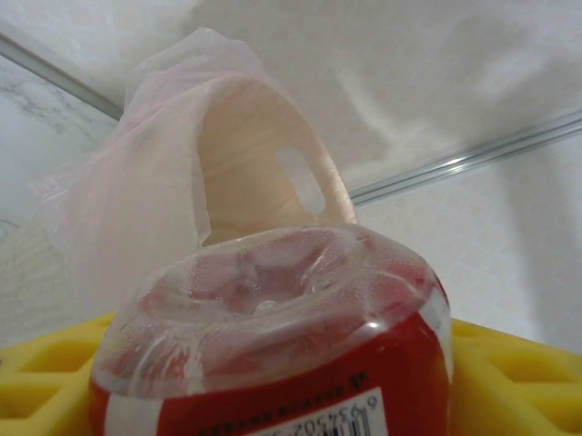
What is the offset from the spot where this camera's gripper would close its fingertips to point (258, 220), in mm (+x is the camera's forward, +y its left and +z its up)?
(332, 38, 25)

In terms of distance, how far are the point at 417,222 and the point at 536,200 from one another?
0.233 meters

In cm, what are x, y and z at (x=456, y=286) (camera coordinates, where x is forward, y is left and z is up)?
(73.6, -34.7, -14.6)

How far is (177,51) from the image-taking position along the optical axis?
25.8 centimetres

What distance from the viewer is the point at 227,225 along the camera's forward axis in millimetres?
440

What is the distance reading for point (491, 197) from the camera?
75.2cm

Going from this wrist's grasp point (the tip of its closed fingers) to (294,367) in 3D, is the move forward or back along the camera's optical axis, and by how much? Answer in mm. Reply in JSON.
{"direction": "back", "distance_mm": 41}

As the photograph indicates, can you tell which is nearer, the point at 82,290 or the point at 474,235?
the point at 82,290

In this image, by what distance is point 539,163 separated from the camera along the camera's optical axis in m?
0.720

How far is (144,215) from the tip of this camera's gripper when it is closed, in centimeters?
12.1

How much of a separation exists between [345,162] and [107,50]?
49.0 centimetres

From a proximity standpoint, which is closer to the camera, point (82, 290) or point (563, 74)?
point (82, 290)

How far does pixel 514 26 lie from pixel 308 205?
0.382 meters

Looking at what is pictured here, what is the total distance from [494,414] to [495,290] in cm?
74.4

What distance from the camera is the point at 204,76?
24.2 cm

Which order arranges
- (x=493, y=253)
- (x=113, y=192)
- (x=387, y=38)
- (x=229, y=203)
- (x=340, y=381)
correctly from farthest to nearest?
(x=493, y=253) → (x=387, y=38) → (x=229, y=203) → (x=113, y=192) → (x=340, y=381)

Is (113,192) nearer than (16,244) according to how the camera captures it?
Yes

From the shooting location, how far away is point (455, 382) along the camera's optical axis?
0.072 meters

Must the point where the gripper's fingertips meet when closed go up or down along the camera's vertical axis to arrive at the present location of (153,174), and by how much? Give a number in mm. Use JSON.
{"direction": "up", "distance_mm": 52}

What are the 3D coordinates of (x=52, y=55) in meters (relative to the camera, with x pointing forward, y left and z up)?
(0.461, 0.311, 0.210)

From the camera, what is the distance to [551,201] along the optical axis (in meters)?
0.690

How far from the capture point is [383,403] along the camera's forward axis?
56 millimetres

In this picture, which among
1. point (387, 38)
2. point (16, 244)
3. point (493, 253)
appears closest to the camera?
point (16, 244)

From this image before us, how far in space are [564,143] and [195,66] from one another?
0.769 metres

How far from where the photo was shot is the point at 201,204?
17.5cm

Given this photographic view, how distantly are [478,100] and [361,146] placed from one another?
8.76 inches

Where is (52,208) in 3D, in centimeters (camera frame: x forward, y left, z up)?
(19.9, 13.4, 0.5)
